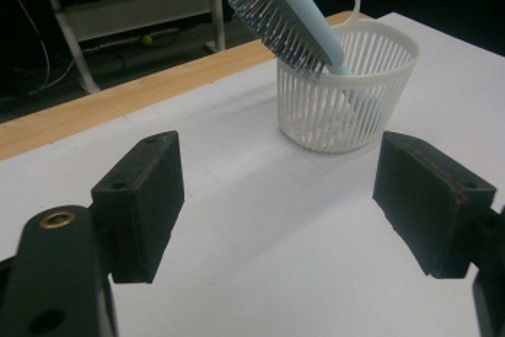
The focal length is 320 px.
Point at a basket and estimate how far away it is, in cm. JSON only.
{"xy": [335, 109], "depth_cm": 28.3}
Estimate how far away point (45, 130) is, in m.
0.373
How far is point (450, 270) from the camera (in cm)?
8.1
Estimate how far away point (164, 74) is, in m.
0.466
